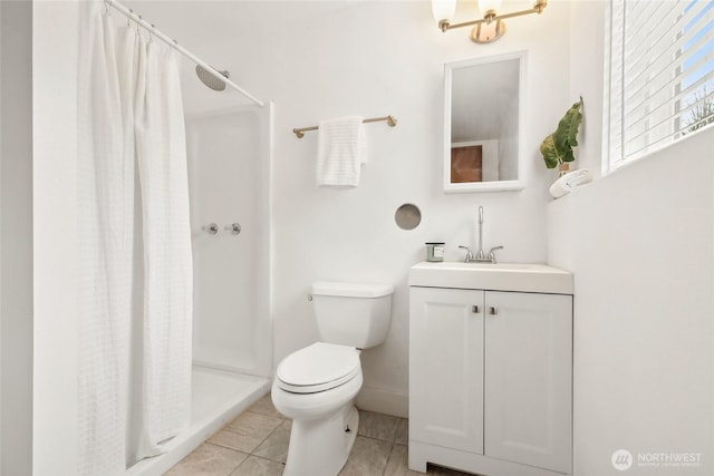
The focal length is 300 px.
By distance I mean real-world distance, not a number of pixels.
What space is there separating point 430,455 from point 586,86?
1641 mm

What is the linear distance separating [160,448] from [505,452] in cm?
138

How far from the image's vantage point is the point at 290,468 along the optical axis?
118 cm

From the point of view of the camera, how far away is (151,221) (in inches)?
47.6

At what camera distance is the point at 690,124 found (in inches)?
24.2

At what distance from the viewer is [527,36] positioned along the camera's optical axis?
1481 mm

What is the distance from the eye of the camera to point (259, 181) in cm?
194

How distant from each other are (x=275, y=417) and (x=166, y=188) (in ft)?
4.23

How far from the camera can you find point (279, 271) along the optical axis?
6.29 ft

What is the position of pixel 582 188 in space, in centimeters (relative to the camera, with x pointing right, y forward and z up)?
(77, 102, 17)

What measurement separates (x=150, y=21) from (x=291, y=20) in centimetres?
93

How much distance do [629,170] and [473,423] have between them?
3.39 feet

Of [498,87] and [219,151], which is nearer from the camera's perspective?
[498,87]

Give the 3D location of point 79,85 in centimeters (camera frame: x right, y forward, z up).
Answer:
(-89, 96, 49)

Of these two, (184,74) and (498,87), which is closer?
(498,87)

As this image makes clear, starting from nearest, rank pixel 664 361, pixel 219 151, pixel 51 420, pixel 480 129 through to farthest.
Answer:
pixel 664 361, pixel 51 420, pixel 480 129, pixel 219 151

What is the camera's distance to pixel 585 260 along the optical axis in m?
1.00

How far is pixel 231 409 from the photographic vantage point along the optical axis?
5.16 ft

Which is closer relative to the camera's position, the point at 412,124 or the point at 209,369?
the point at 412,124

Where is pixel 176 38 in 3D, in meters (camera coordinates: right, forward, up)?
(-1.24, 2.05, 1.37)

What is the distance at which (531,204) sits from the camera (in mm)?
1486

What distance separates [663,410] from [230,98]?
2.37 metres

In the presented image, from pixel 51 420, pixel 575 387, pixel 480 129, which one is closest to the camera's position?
pixel 51 420
